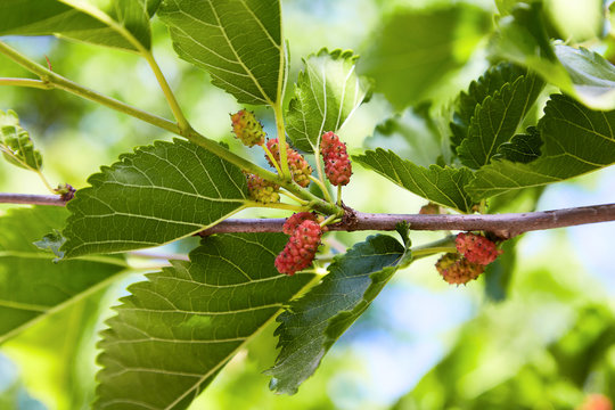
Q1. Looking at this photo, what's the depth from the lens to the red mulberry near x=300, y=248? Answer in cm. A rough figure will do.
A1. 26 cm.

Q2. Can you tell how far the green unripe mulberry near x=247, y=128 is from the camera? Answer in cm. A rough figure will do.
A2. 27 cm.

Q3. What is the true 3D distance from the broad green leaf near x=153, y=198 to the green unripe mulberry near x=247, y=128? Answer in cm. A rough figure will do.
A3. 4 cm.

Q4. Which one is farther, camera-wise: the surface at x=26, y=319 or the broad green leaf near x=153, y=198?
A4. The surface at x=26, y=319.

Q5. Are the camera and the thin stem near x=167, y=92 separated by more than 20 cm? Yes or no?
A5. Yes.

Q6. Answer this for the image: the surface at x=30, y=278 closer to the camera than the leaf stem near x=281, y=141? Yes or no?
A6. No.

